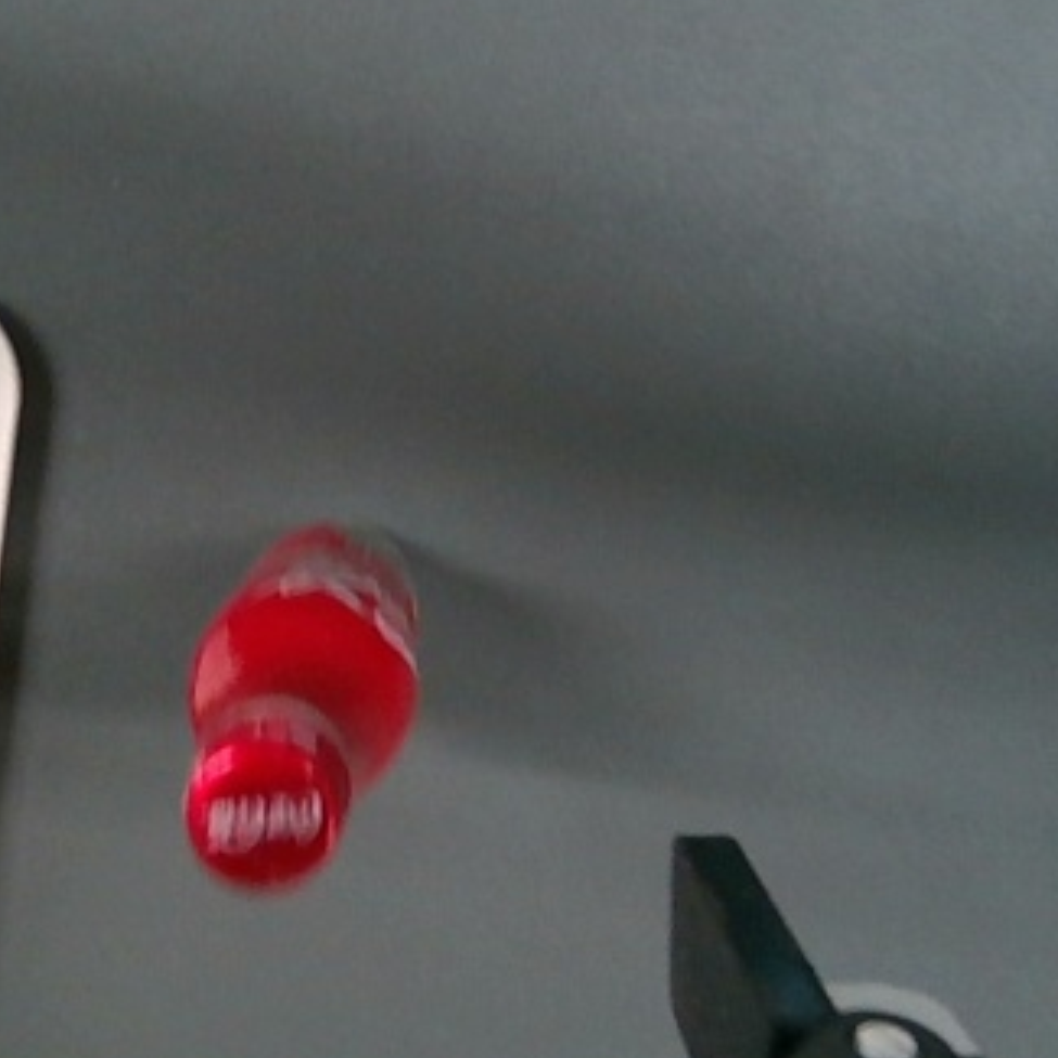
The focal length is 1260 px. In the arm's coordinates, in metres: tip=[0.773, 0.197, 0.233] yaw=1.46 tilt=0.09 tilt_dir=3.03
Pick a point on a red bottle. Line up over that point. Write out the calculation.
Red bottle: pixel (304, 665)
Where the gripper would land: (315, 713)
Offset right in the picture ≈ -0.003 m
Offset up in the picture ≈ 0.003 m
Picture right, in the arm's axes = (cos(yaw), sin(yaw)) = (cos(1.46), sin(1.46)) = (0.111, 0.994)
Picture up, in the arm's axes = (-sin(yaw), cos(yaw)) = (-0.994, 0.111)
Move = offset right × picture right + offset up × picture up = -0.003 × (0.111, 0.994) + 0.003 × (-0.994, 0.111) = (-0.003, -0.003) m
Target = tip + move = (0.773, 0.197) + (-0.003, -0.003) = (0.770, 0.194) m
Distance to move = √((-0.003)² + (-0.003)²) = 0.004 m
Lined up already (within 0.02 m)? 0.004 < 0.02, so yes
